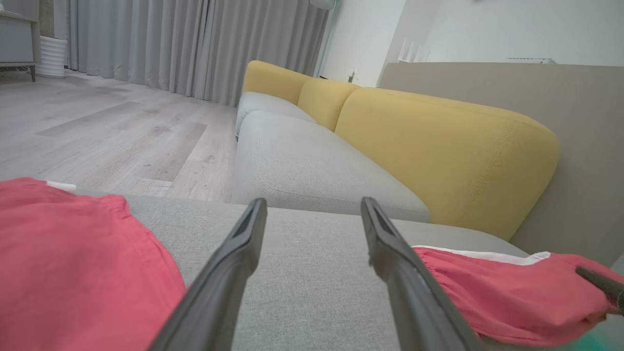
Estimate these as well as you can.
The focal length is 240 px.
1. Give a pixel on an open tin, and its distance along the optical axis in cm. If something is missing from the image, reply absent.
absent
2. camera to point (413, 75) longer than camera to the garment located at (502, 292)? True or false? If something is missing from the image, reply absent.
True
3. Based on this photo, what's the distance between point (465, 165) and point (216, 152)? Round it.
138 cm
4. How far off is point (57, 146) from the yellow backrest located at (438, 146)? Round it. If something is missing from the image, reply absent.
164 cm
